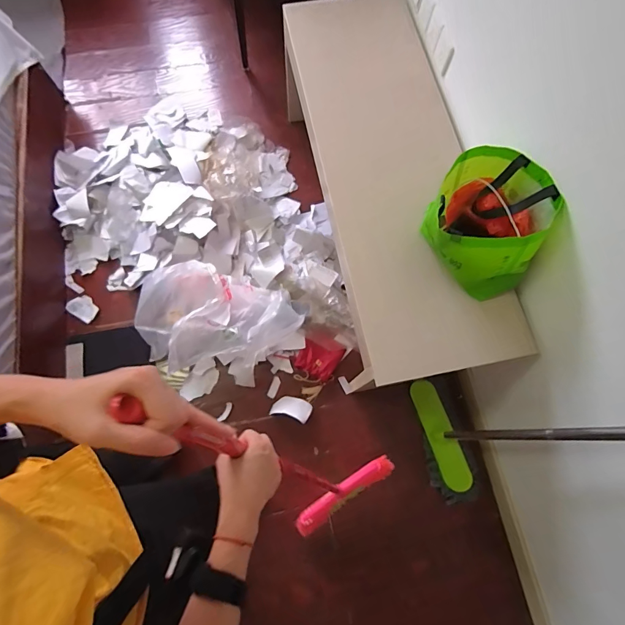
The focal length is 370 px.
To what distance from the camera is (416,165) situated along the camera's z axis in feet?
4.61

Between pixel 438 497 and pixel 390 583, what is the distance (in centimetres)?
30.6

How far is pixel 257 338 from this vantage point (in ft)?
4.06

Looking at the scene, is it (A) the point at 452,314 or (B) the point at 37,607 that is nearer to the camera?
(B) the point at 37,607

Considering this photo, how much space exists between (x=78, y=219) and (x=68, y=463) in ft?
4.33

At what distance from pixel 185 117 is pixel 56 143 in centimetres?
54.9

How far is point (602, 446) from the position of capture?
802mm

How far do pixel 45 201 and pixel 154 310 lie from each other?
2.087 feet

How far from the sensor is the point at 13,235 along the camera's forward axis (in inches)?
48.65

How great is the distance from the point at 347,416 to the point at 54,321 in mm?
1116

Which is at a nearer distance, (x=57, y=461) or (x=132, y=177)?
(x=57, y=461)

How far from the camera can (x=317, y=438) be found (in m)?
1.29

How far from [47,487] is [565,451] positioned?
1.05 m

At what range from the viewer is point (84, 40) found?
1832mm

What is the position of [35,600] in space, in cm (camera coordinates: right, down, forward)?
(-17.3, 18.0, 23.2)

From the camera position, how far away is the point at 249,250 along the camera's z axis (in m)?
1.43

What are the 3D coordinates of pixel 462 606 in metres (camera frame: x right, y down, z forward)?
(0.449, 0.883, 1.115)

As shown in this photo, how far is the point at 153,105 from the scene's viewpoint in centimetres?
170.6

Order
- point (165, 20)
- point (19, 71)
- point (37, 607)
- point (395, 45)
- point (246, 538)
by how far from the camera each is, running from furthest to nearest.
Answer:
point (165, 20) > point (19, 71) > point (395, 45) > point (246, 538) > point (37, 607)

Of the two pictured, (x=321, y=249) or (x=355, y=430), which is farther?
(x=321, y=249)

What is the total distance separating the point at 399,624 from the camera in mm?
1069

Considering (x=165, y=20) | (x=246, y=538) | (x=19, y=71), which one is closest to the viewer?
(x=246, y=538)

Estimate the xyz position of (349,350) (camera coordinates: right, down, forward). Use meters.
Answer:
(0.133, 0.137, 1.332)
